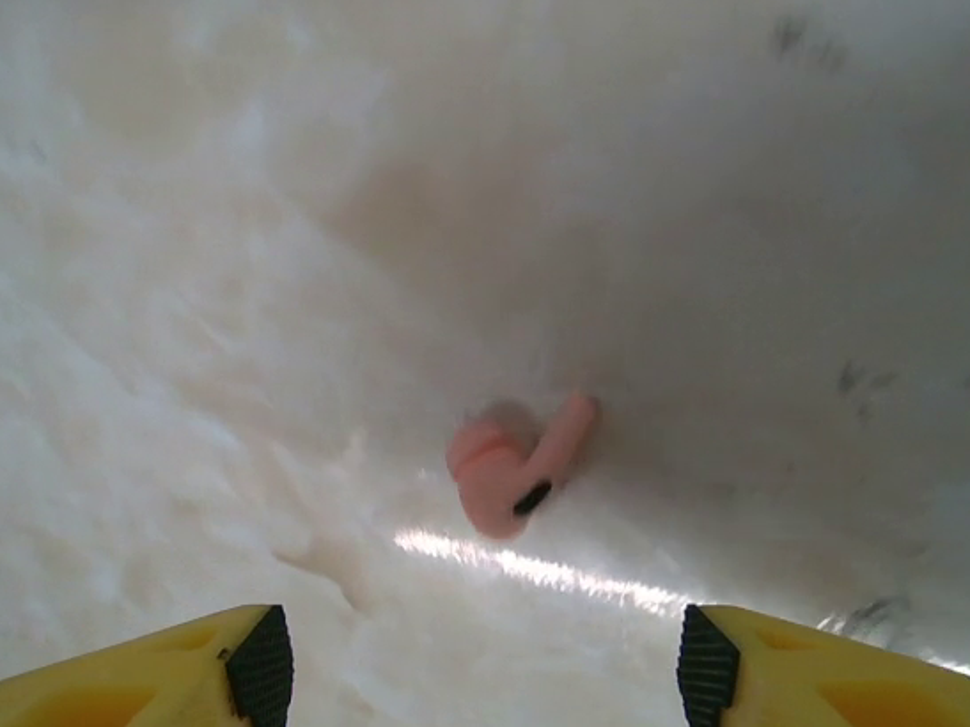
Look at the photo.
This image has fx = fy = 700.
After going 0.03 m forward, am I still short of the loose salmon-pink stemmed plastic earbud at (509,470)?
Yes.
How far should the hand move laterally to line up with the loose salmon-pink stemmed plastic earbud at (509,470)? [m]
Right by 0.005 m.
